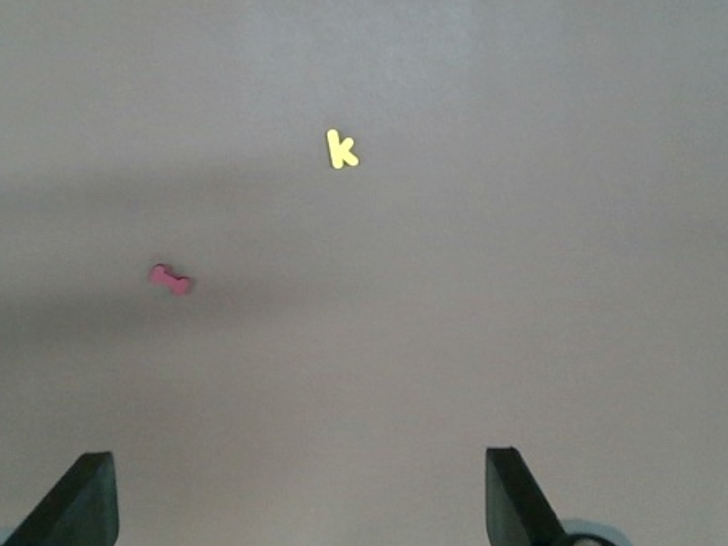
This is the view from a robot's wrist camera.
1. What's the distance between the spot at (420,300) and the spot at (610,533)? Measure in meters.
0.336 meters
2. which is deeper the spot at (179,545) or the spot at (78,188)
the spot at (179,545)
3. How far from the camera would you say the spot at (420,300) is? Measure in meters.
0.583 meters
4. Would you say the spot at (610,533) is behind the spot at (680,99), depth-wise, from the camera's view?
yes
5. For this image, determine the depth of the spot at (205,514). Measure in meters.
0.611 meters
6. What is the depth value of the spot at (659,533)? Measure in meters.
0.690 meters
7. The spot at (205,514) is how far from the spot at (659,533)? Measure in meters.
0.474 meters
